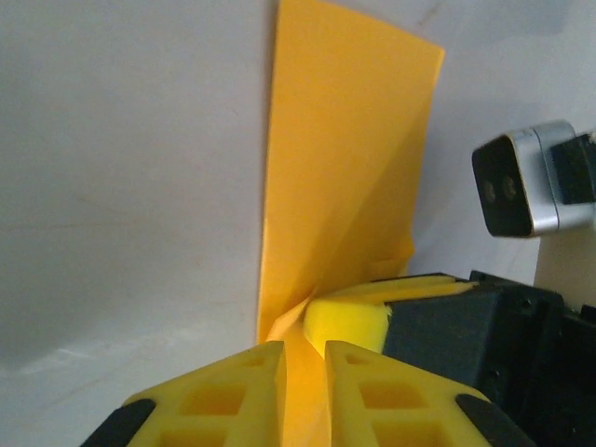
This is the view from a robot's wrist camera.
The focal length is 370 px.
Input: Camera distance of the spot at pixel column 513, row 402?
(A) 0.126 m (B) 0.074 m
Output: (A) 0.126 m
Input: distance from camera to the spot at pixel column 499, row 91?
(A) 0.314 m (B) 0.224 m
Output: (B) 0.224 m
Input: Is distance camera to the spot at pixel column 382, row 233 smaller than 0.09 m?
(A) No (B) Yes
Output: (A) No
